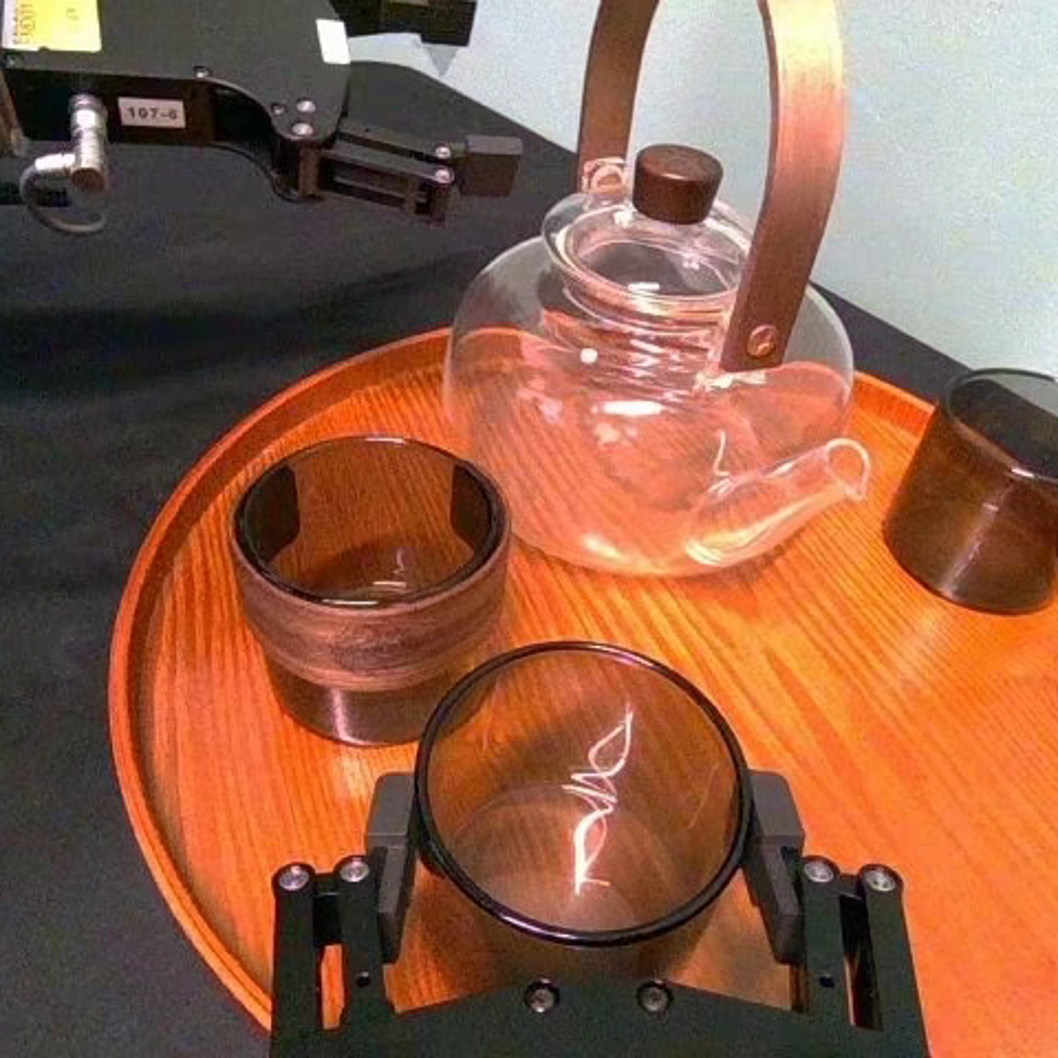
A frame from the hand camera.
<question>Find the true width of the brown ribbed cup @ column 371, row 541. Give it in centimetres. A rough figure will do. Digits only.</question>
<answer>6</answer>
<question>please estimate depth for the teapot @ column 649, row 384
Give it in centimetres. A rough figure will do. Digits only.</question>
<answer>25</answer>
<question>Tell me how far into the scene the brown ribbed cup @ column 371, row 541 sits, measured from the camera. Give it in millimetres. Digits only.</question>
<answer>270</answer>
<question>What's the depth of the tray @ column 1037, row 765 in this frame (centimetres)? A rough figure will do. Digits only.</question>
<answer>25</answer>
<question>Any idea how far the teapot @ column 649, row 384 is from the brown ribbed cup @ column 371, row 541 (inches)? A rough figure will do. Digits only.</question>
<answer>4</answer>
